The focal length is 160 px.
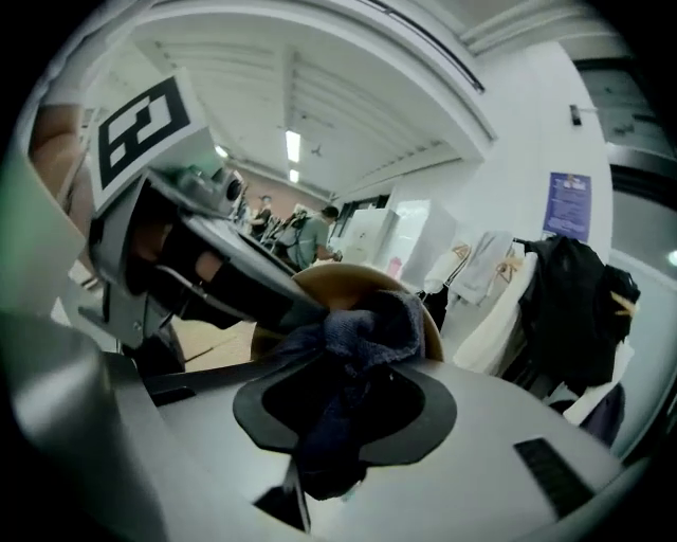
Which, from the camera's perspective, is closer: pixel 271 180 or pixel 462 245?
pixel 462 245

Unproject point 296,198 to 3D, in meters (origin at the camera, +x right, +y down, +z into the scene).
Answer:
(-1.482, -2.113, 4.423)

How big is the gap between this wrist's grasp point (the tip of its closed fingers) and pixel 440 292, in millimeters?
1008

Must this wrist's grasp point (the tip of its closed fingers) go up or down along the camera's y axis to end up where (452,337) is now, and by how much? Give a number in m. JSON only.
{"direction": "down", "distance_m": 0.414}

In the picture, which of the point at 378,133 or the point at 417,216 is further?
the point at 378,133

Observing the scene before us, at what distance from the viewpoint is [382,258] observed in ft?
4.695

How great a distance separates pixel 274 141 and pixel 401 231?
322.2 centimetres

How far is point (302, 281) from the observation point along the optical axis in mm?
102

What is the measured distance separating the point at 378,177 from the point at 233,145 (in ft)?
12.952

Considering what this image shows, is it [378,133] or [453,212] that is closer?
[453,212]

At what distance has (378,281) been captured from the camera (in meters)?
0.097

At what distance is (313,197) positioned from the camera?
4507mm

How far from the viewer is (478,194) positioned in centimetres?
101.6

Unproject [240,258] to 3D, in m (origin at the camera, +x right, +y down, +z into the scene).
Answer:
(-0.052, -0.005, 0.070)

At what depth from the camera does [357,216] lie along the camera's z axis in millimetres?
1964

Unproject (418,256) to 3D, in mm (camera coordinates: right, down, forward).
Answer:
(532, -93, 1122)

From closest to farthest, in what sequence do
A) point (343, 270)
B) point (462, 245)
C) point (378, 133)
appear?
1. point (343, 270)
2. point (462, 245)
3. point (378, 133)

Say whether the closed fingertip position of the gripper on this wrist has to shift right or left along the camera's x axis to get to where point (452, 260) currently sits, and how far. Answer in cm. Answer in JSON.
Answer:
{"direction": "right", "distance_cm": 62.3}

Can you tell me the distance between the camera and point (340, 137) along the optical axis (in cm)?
205.4

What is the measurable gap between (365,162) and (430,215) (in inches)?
86.16

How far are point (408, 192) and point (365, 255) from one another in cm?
112.0

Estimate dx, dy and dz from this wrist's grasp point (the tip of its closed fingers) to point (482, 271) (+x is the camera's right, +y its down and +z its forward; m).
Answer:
(0.677, -0.042, 0.540)

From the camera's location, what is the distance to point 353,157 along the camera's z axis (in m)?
2.521

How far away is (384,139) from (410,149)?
379 mm

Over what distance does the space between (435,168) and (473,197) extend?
0.749 meters

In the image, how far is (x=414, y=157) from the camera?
1810mm

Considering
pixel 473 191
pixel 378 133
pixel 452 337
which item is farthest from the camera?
pixel 378 133
